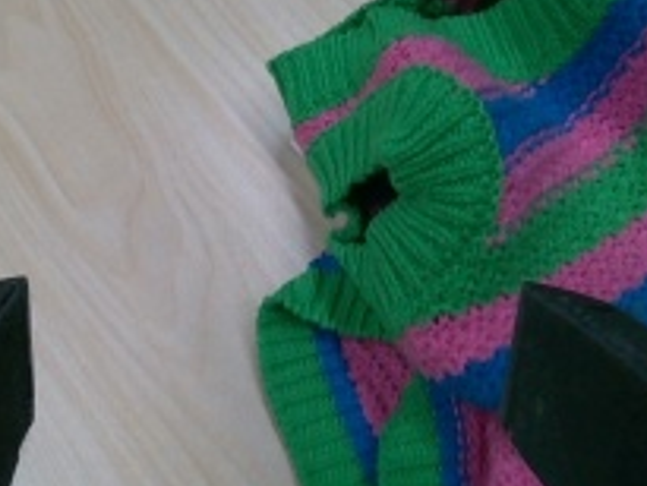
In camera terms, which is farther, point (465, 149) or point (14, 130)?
point (14, 130)

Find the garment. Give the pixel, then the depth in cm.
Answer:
[591, 187], 17.1 cm

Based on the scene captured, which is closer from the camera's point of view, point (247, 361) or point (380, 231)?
point (380, 231)

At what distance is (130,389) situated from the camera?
191 millimetres

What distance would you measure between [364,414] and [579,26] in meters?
0.110

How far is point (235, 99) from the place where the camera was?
0.235 metres

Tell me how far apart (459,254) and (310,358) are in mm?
52

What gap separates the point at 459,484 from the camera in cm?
17.0

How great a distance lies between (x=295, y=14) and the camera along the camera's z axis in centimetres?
25.0

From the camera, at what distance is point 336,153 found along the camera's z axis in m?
0.192

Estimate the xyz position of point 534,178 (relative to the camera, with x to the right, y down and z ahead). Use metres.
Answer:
(0.048, -0.015, 0.170)

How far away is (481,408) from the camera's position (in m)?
0.170

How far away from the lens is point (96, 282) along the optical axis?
20.5cm

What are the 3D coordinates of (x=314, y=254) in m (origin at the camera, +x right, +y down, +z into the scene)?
(-0.003, 0.003, 0.209)

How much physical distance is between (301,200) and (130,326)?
0.065 m

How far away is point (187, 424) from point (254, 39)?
0.137 metres

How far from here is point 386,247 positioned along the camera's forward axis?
170 millimetres

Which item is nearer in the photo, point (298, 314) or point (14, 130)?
point (298, 314)
